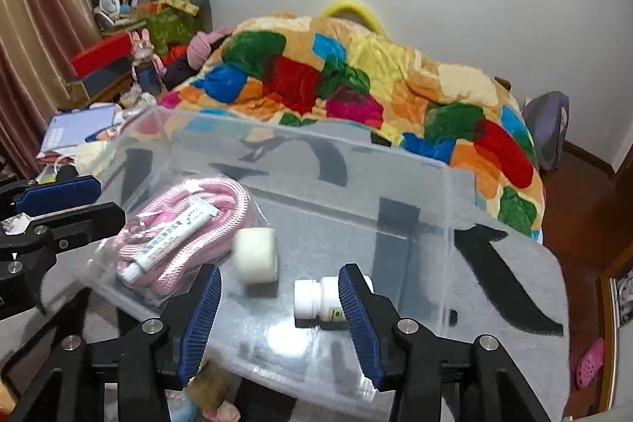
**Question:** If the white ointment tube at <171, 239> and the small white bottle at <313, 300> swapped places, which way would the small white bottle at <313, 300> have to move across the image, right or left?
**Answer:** Left

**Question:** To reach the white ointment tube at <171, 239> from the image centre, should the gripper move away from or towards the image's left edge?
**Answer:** Towards

